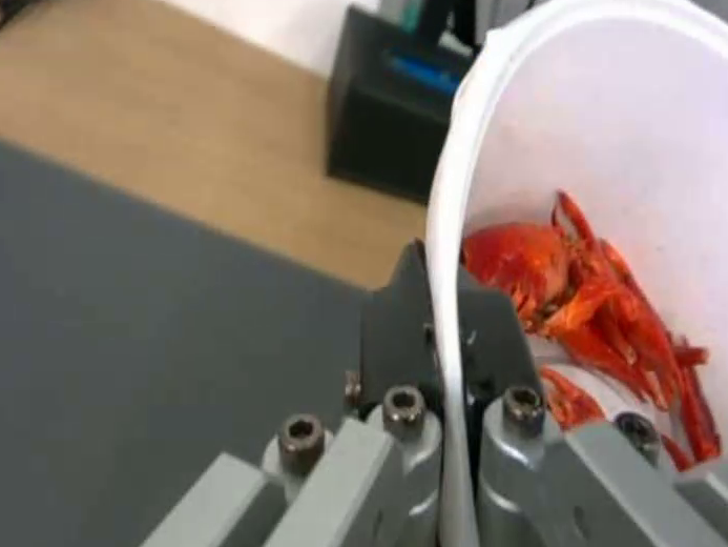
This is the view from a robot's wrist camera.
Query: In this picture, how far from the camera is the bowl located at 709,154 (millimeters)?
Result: Approximately 202 mm
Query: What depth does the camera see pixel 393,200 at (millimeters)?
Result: Approximately 586 mm
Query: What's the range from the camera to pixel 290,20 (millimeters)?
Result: Approximately 655 mm
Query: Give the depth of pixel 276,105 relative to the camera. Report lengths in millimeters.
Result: Approximately 611 mm
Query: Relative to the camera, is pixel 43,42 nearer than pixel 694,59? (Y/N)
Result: N
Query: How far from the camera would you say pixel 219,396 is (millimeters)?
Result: Approximately 383 mm
